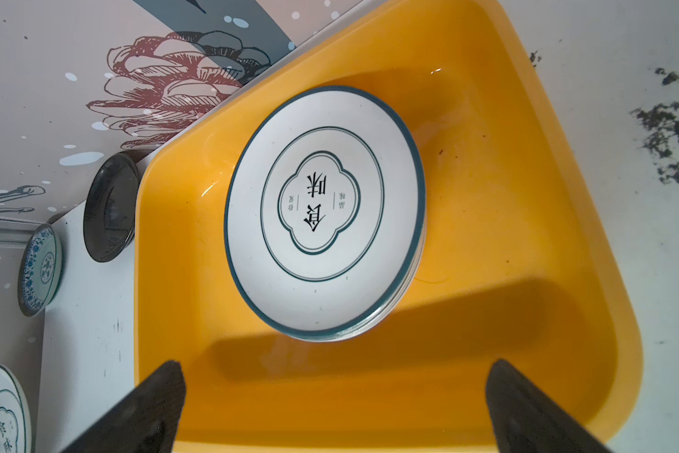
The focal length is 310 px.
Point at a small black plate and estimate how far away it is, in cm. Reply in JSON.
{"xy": [110, 208], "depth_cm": 47.1}
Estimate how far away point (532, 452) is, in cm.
7.6
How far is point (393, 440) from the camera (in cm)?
16.7
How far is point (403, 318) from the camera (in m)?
0.239
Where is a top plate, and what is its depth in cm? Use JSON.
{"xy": [326, 195], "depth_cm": 24.9}
